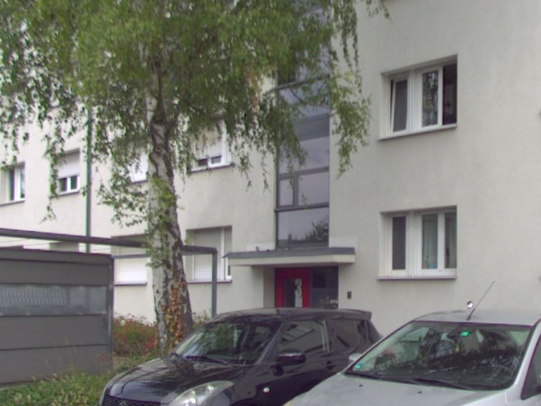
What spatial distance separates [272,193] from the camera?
1604cm

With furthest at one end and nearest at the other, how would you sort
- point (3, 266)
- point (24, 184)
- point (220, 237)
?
point (24, 184) > point (220, 237) > point (3, 266)

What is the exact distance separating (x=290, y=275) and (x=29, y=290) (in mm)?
5889

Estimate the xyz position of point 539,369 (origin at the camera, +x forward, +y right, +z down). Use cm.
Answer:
(479, 194, 115)

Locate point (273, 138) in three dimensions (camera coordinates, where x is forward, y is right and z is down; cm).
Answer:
(1310, 8, -114)

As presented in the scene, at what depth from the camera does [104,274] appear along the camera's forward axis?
13341 millimetres

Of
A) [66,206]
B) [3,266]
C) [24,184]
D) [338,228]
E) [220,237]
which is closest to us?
[3,266]

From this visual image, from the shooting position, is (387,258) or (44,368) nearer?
(44,368)

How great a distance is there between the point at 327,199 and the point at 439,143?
5.27 meters

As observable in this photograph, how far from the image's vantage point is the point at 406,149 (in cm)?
1359

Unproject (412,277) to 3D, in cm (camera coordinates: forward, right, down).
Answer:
(1351, 280, 141)

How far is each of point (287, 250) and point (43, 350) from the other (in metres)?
5.17

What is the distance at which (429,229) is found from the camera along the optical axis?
13663 millimetres

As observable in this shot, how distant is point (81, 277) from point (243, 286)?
4.47 metres

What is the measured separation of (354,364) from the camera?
19.0 feet

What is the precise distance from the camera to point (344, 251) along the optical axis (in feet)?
45.8

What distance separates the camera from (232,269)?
1674 centimetres

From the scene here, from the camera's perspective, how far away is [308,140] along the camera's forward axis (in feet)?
51.1

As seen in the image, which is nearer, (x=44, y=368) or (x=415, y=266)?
(x=44, y=368)

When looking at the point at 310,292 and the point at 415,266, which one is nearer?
the point at 415,266

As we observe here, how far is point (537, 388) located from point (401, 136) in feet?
30.8

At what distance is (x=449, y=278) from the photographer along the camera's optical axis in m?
12.6

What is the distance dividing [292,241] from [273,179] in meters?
1.66
